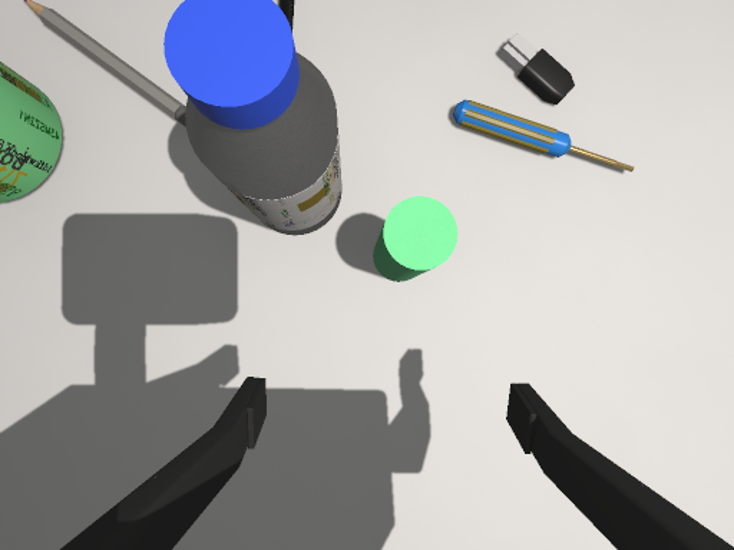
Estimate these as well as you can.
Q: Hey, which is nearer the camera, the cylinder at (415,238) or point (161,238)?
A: The cylinder at (415,238), it seems.
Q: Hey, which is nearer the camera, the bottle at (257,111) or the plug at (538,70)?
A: The bottle, it seems.
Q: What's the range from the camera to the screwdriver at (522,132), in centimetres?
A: 22.5 cm or so.
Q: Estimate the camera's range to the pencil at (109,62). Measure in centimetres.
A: The pencil at (109,62) sits about 22.4 cm away.
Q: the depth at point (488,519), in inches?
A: Point (488,519) sits about 8.8 in away.
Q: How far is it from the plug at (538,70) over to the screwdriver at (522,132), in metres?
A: Roughly 0.034 m.
